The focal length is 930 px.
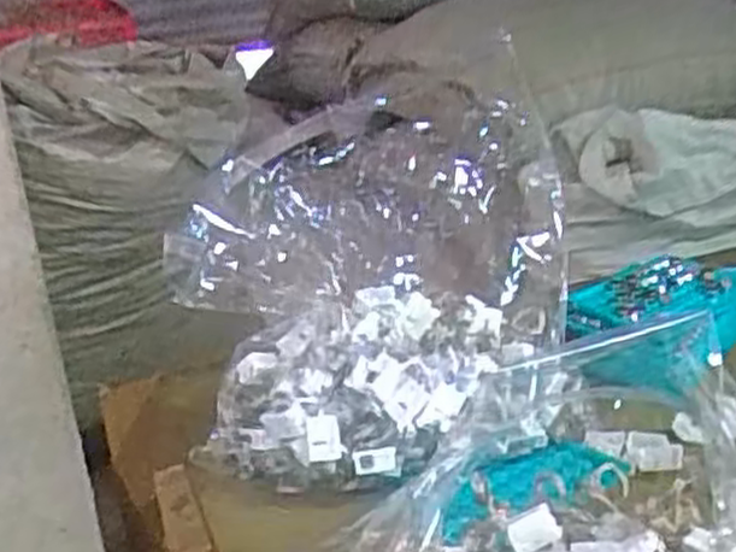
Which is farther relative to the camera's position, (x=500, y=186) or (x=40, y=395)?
(x=40, y=395)

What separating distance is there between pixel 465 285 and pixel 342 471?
144 mm

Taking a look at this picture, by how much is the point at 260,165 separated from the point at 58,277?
955 millimetres

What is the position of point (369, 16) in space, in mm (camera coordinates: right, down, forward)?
(3, -611, 2191)

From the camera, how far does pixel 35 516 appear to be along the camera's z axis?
115.4 cm

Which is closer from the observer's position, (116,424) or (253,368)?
(253,368)

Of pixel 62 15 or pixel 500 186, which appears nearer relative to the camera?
pixel 500 186

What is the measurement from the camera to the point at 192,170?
138.2 centimetres

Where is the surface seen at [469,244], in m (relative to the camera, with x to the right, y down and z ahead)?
(0.065, -0.021, 0.600)

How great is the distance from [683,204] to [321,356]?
1395 millimetres

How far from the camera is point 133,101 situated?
1256 millimetres

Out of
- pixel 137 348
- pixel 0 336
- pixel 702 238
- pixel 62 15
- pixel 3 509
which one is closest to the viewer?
pixel 0 336

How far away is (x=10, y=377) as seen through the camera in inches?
41.61

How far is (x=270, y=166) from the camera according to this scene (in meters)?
0.574

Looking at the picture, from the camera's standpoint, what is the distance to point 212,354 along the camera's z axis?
1.482m

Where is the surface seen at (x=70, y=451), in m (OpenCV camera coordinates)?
(-0.361, 0.213, 1.136)

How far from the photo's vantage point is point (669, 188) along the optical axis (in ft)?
5.926

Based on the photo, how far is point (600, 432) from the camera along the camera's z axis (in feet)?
2.018

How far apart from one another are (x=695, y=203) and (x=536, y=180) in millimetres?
1323

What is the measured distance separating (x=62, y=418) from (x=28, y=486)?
0.101 m

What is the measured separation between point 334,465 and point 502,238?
17.8cm

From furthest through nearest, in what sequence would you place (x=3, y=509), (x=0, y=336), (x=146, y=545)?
1. (x=146, y=545)
2. (x=3, y=509)
3. (x=0, y=336)

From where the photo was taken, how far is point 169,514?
1332mm
